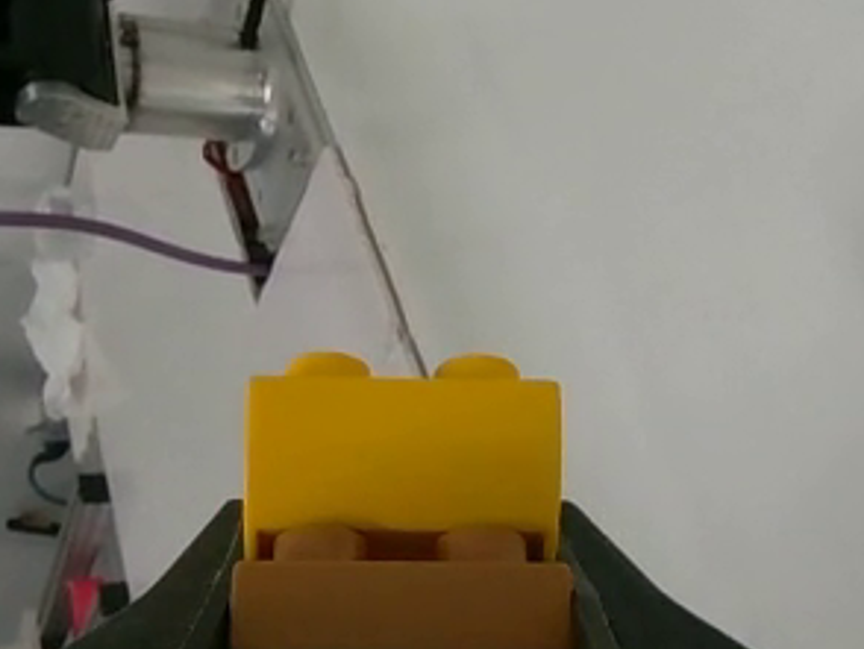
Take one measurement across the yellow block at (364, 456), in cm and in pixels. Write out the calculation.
Physical size ~ 3.1 cm
Edges: (245, 456), (562, 456)
Size in the image = 562 - 245 = 317 px
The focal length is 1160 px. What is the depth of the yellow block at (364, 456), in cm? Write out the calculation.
Depth = focal length * physical size / size in the image = 1160 * 3.1 / 317 = 11.3 cm
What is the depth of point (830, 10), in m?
0.31
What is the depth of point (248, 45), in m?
0.65
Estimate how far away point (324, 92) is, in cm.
60.9
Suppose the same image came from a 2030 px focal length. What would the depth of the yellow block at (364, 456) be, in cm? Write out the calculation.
Depth = focal length * physical size / size in the image = 2030 * 3.1 / 317 = 19.9 cm
